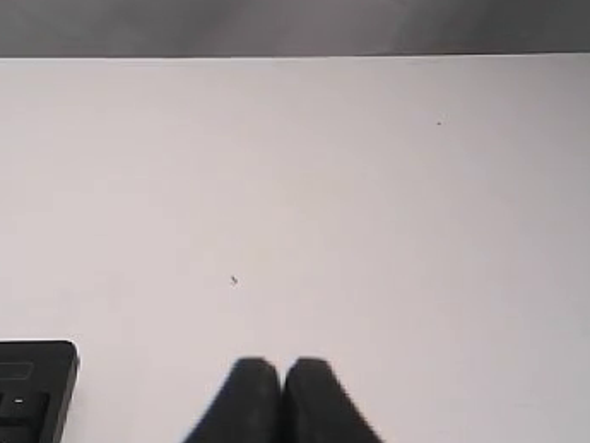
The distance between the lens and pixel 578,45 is 93.6 cm.
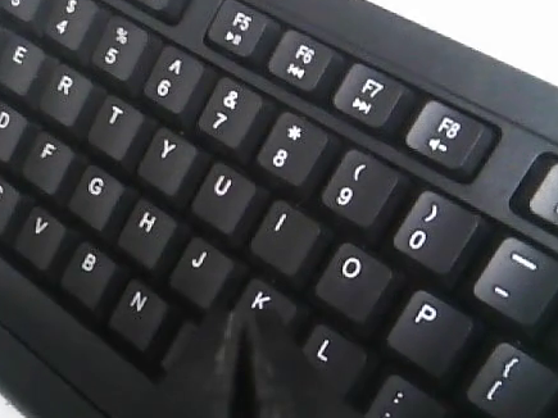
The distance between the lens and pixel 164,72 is 16.6 cm.
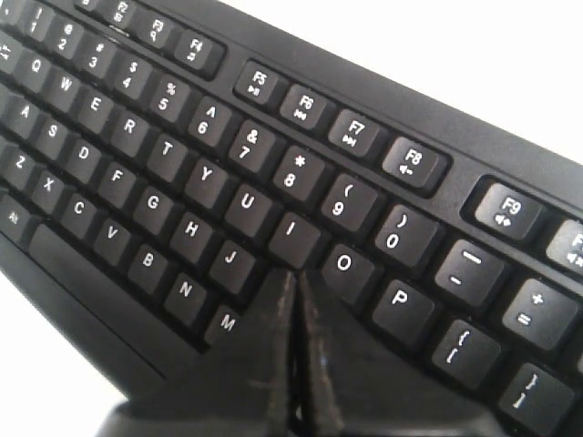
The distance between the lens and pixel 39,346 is 20.0 cm.
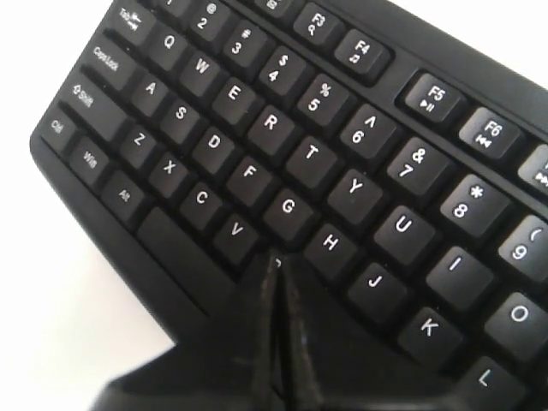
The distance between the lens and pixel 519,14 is 14.2 cm.
